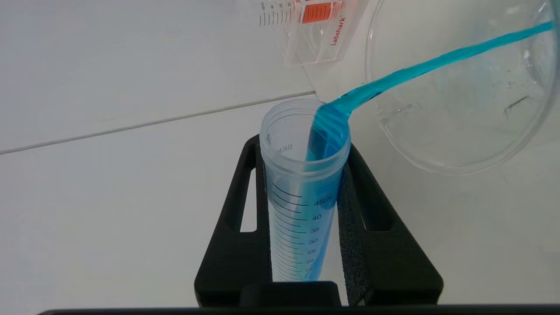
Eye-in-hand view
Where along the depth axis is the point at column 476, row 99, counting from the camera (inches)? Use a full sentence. The camera is separated from the point at column 476, row 99 by 8.2 in.
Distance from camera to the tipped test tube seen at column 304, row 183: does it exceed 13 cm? no
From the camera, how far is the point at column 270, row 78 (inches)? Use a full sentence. The point at column 270, row 78 has a depth from the camera of 17.6 in.
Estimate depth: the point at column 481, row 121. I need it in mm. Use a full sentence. Along the camera's viewing axis, the point at column 481, row 121 is 210 mm out.
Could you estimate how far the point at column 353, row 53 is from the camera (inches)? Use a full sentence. The point at column 353, row 53 is at a depth of 13.1 in.
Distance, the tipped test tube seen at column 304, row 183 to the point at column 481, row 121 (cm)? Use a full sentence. The point at column 481, row 121 lies at a distance from the tipped test tube seen at column 304, row 183 of about 18.3 cm.
